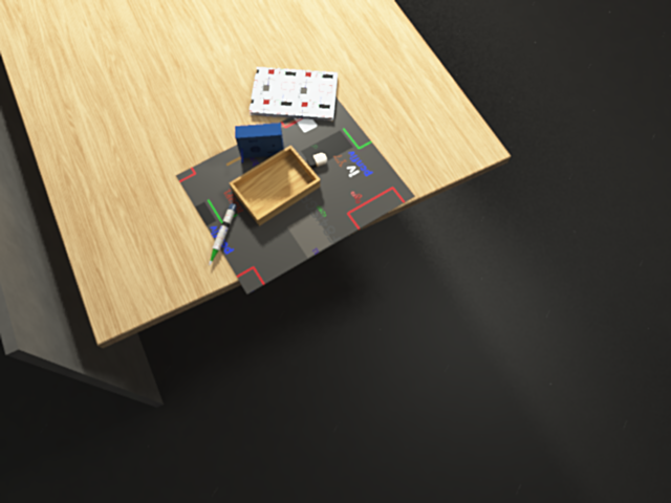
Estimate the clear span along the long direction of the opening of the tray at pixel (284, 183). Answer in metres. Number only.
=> 0.148
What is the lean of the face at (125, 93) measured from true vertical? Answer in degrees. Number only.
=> 90
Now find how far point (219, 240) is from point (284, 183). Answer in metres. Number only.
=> 0.187
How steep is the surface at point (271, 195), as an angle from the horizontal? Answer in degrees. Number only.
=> 0
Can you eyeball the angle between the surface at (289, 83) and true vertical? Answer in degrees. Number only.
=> 90
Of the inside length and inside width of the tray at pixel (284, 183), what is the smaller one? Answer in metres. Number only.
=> 0.097
